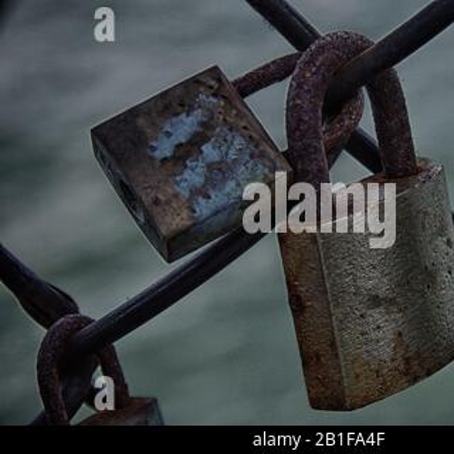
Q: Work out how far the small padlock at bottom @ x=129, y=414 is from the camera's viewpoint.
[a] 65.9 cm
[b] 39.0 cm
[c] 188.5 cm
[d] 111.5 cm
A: b
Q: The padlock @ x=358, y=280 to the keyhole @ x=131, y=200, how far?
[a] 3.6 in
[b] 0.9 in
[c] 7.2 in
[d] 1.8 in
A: d
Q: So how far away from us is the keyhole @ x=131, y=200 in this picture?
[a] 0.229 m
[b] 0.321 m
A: b
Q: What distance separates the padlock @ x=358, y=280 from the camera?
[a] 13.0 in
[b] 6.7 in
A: a
